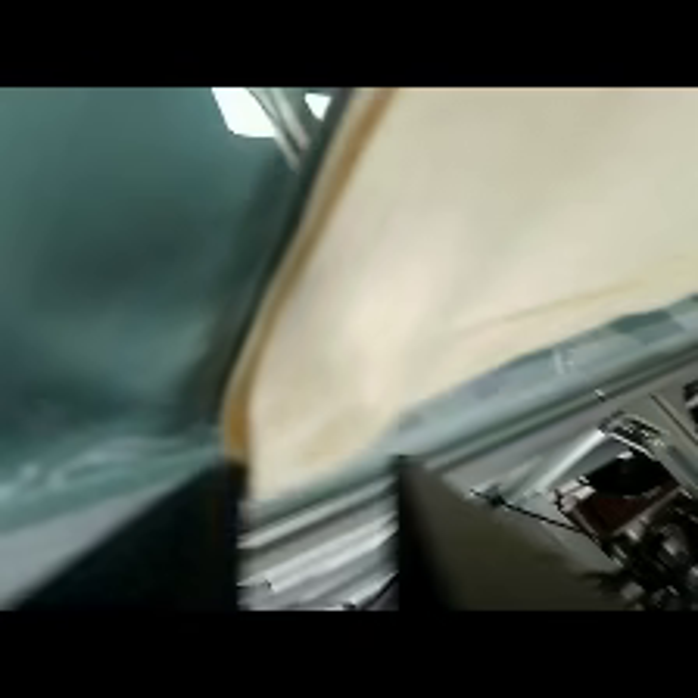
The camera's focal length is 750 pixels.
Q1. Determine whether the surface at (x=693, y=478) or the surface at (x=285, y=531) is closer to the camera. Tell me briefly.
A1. The surface at (x=285, y=531) sits closer.

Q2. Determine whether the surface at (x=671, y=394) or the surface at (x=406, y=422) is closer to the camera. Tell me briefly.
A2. The surface at (x=406, y=422) sits closer.

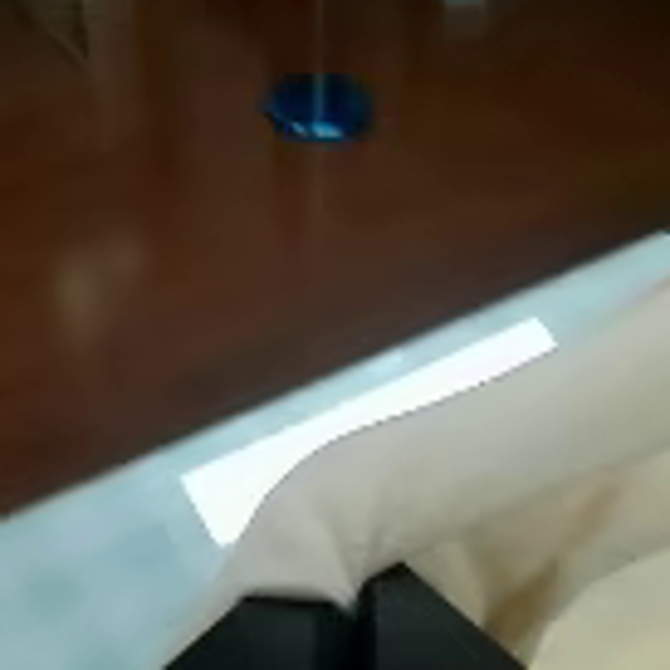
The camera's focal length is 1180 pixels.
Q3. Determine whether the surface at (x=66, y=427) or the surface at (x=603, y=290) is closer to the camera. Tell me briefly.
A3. The surface at (x=66, y=427) sits closer.

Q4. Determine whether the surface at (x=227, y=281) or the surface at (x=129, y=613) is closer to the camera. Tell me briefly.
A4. The surface at (x=129, y=613) sits closer.

